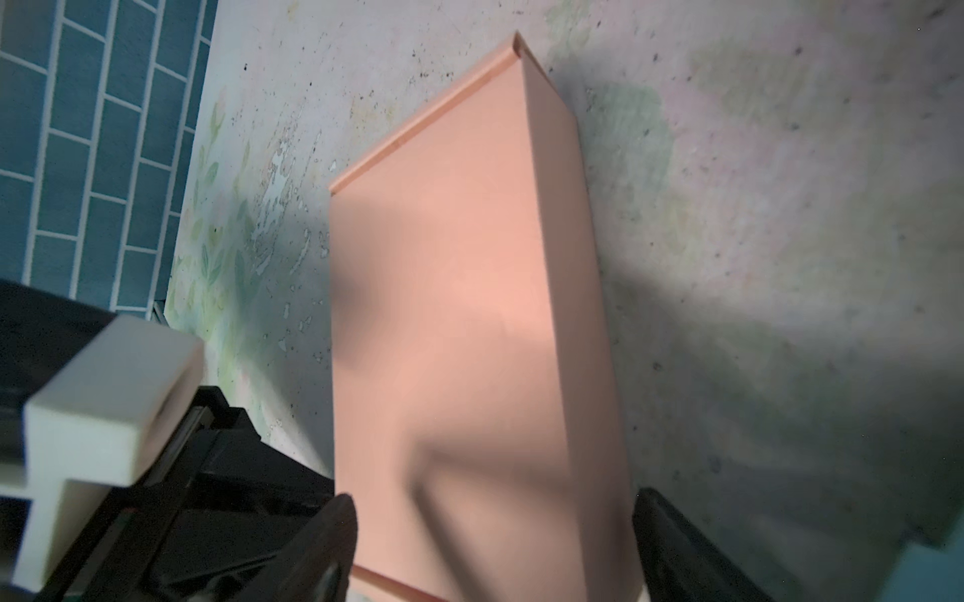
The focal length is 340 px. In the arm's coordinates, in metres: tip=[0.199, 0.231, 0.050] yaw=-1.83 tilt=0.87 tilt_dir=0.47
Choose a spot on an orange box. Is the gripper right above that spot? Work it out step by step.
Orange box: pixel (483, 467)
Spot straight below the gripper: (486, 509)
Offset right in the image: about -0.001 m
Offset up in the image: about 0.011 m
Image right, in the arm's axes = (cos(yaw), sin(yaw)) = (cos(-1.83), sin(-1.83)) = (-0.256, -0.967)
Image up, in the arm's axes = (-sin(yaw), cos(yaw)) = (0.967, -0.256)
Move = offset right * image right + offset up * image up = -0.001 * (-0.256, -0.967) + 0.011 * (0.967, -0.256) = (0.011, -0.002) m
New position = tip + move = (0.199, 0.231) + (0.011, -0.002) = (0.210, 0.229) m
Distance to move = sqrt(0.011^2 + (-0.002)^2) = 0.011 m
Lined up (within 0.02 m)? 0.011 < 0.02, so yes
